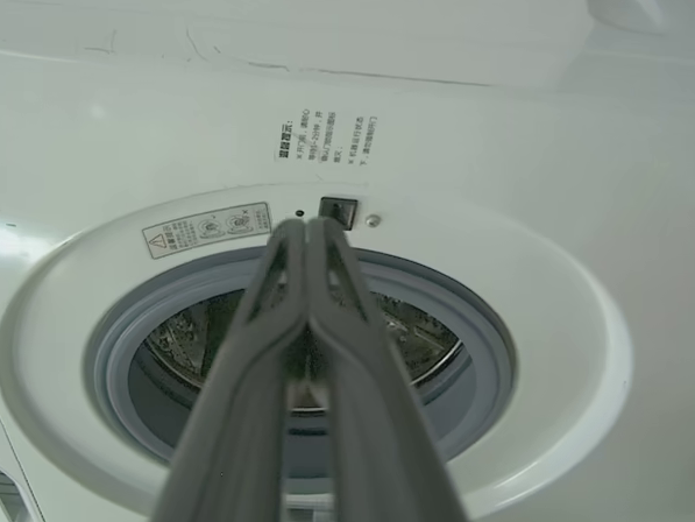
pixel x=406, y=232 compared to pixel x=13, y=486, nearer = pixel x=406, y=232
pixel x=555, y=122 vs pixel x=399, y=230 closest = pixel x=555, y=122
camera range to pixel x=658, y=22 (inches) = 14.8
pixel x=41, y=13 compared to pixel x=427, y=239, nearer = pixel x=41, y=13
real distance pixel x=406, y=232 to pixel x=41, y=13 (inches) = 9.3
